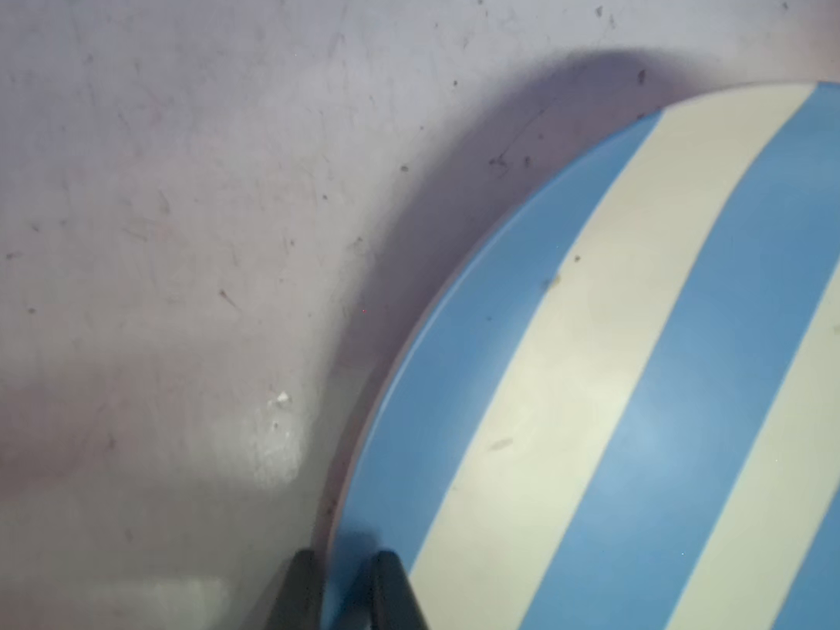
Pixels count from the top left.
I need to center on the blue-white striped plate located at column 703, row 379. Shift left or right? I'd say right.
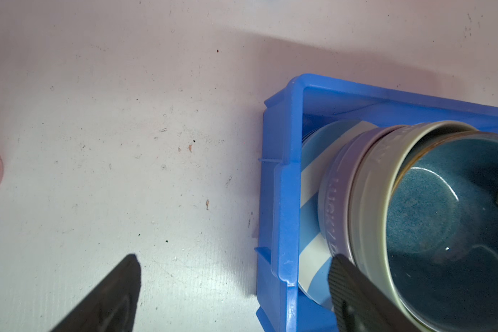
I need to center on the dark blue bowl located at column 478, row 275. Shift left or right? I'd say right.
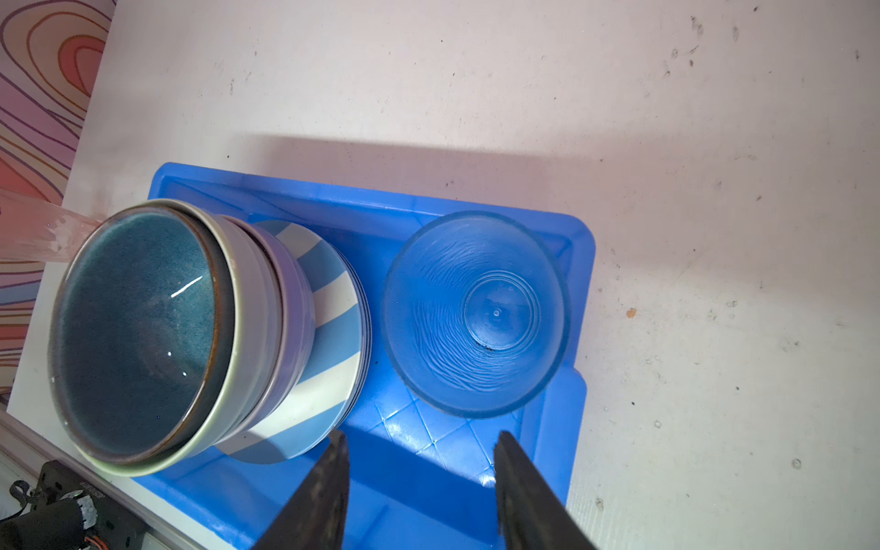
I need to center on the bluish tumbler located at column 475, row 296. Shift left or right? I'd say right.
